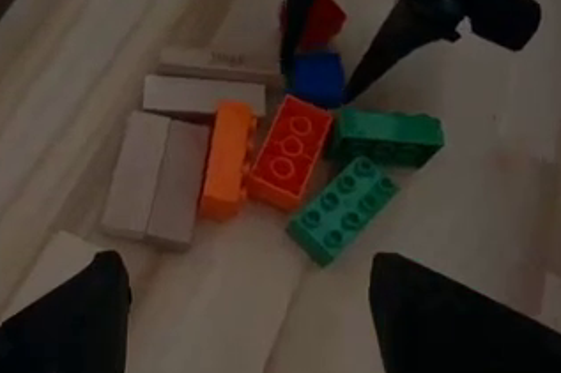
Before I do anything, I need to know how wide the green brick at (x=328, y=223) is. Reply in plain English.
roughly 1.2 in
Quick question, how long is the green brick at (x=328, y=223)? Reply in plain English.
Approximately 2.6 in.
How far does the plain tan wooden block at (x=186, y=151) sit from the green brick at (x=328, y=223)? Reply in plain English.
That's roughly 3.6 in.
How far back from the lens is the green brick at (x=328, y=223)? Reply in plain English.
Its depth is about 12.7 in.
